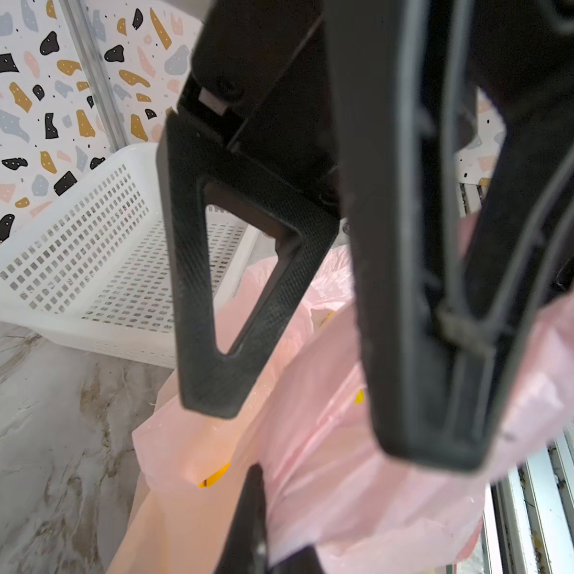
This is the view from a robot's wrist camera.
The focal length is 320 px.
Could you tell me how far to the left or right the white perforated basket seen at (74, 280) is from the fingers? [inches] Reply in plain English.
The sideways correction needed to align the end effector with the white perforated basket seen at (74, 280) is 10.0 in left.
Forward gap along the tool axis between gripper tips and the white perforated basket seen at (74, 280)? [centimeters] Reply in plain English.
The axial distance from the jaws to the white perforated basket seen at (74, 280) is 31.8 cm.
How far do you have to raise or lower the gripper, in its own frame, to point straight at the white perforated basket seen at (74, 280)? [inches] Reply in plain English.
For the arm to point straight at the white perforated basket seen at (74, 280), its up/down shift in the gripper's own frame is 3.1 in down.
